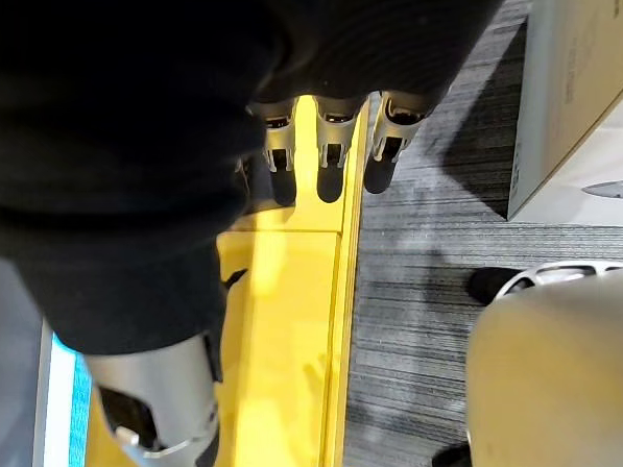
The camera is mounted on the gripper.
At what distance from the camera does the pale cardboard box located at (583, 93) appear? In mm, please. Roughly 255 mm
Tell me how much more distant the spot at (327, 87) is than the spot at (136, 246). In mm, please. Roughly 29 mm
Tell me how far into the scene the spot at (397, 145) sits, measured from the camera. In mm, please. Roughly 138 mm
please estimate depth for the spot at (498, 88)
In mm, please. Roughly 550 mm
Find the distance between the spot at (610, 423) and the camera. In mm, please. Roughly 93 mm
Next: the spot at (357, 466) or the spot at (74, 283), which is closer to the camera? The spot at (74, 283)
